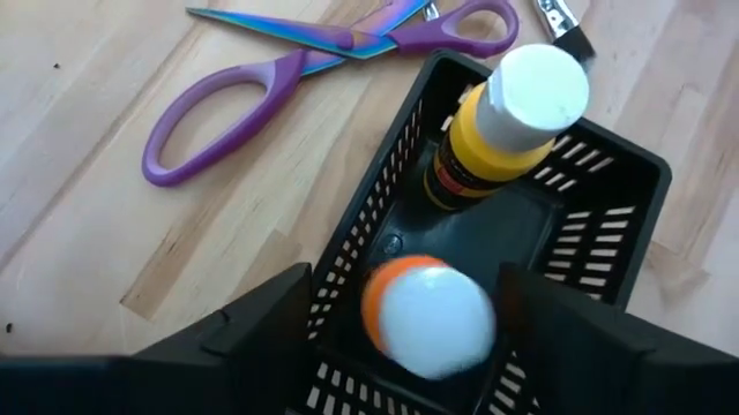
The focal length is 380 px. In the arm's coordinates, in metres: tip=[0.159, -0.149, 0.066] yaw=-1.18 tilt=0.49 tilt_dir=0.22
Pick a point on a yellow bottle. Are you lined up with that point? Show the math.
Yellow bottle: at (501, 127)
Where the gripper would land: (407, 275)
Offset right in the picture ≈ 0.026 m
Offset up in the picture ≈ 0.041 m
Picture right, in the arm's axes = (cos(yaw), sin(yaw)) = (cos(-1.18), sin(-1.18)) = (0.381, -0.925)
Picture up, in the arm's axes = (-sin(yaw), cos(yaw)) = (0.925, 0.381)
Move = offset right · picture right + offset up · picture up = 0.026 · (0.381, -0.925) + 0.041 · (0.925, 0.381) = (0.048, -0.008) m
Goal = tip + move = (0.159, -0.149) + (0.048, -0.008) = (0.207, -0.157) m
Length of the move = √(0.048² + (-0.008)²) = 0.049 m
Lined up (within 0.02 m)? 0.049 ≥ 0.02, so no
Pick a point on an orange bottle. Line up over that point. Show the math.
Orange bottle: at (427, 317)
Where the gripper would land: (407, 275)
Offset right in the picture ≈ 0.001 m
Offset up in the picture ≈ -0.009 m
Picture right, in the arm's axes = (cos(yaw), sin(yaw)) = (cos(-1.18), sin(-1.18)) = (0.381, -0.925)
Picture up, in the arm's axes = (-sin(yaw), cos(yaw)) = (0.925, 0.381)
Move = offset right · picture right + offset up · picture up = 0.001 · (0.381, -0.925) + (-0.009) · (0.925, 0.381) = (-0.008, -0.004) m
Goal = tip + move = (0.159, -0.149) + (-0.008, -0.004) = (0.151, -0.153) m
Length of the move = √((-0.008)² + (-0.004)²) = 0.009 m
Already lined up (within 0.02 m)? 0.009 < 0.02, so yes
